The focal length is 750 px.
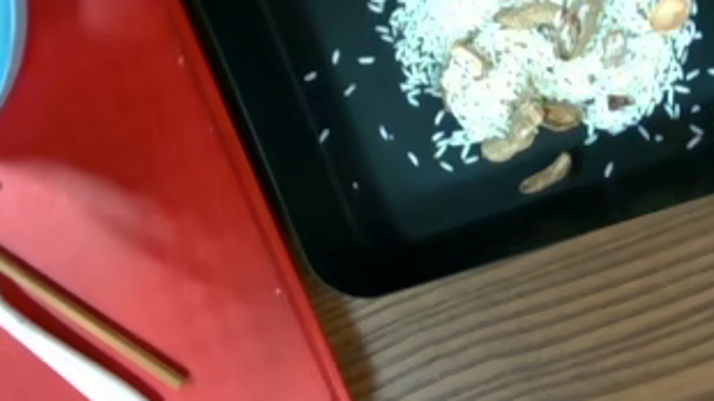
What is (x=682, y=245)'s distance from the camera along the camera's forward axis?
0.310m

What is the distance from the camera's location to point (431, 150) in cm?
32.7

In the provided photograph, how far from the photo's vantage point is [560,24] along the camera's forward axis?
29.4cm

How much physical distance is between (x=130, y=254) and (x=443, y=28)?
0.191 m

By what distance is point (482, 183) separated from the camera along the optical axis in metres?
0.325

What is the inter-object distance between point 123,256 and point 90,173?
1.72 inches

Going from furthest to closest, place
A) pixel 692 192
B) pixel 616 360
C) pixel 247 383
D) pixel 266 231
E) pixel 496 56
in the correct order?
pixel 247 383, pixel 266 231, pixel 616 360, pixel 496 56, pixel 692 192

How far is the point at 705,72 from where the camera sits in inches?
11.33

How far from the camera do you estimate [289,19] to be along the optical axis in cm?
33.1

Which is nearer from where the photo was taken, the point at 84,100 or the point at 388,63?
the point at 388,63

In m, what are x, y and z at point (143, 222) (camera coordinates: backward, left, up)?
(-0.375, 0.102, -0.010)

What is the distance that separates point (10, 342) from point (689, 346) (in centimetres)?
34.4

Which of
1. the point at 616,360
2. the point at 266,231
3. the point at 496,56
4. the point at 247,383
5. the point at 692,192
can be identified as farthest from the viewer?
the point at 247,383

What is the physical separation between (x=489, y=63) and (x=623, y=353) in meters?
0.144

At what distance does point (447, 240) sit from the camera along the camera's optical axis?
333 mm

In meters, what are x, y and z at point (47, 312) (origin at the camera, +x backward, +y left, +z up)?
(-0.403, 0.159, -0.057)

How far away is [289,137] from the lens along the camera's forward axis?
329 millimetres

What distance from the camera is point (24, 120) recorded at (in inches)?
14.92

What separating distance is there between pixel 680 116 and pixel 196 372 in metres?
0.262

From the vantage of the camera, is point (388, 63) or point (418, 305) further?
point (418, 305)

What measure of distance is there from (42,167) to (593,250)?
268mm

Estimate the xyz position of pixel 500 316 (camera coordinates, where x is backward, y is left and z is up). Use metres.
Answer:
(-0.340, -0.067, -0.053)
